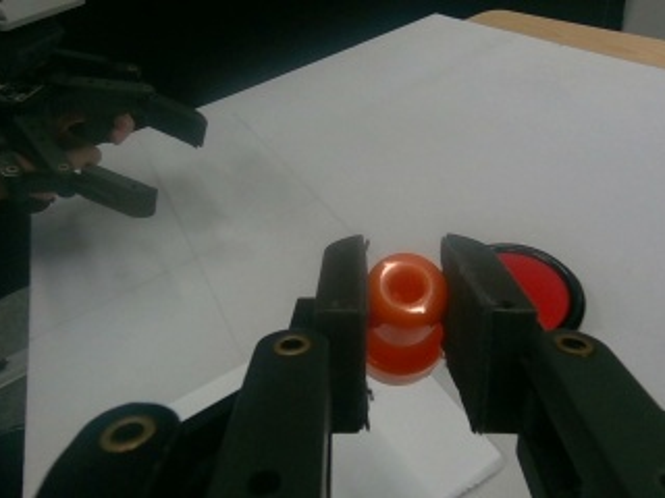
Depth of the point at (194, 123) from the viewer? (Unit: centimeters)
31.4 cm
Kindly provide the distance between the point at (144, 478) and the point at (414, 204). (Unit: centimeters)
25.9 cm
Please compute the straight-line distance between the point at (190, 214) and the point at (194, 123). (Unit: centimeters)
6.9 cm
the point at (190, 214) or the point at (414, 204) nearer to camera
the point at (414, 204)
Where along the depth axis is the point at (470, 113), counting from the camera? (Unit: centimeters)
36.3 cm
